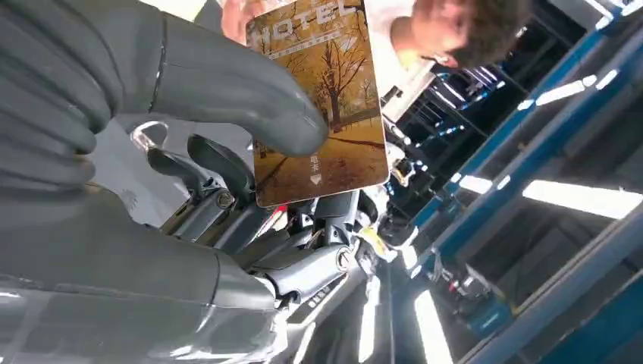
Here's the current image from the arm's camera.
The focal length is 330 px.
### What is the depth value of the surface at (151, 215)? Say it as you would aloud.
one hundred thirty-five centimetres

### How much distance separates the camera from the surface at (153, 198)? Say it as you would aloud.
one hundred thirty-four centimetres

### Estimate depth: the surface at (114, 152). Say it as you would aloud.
one hundred thirty-nine centimetres

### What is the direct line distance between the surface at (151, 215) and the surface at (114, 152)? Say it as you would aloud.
thirty-three centimetres

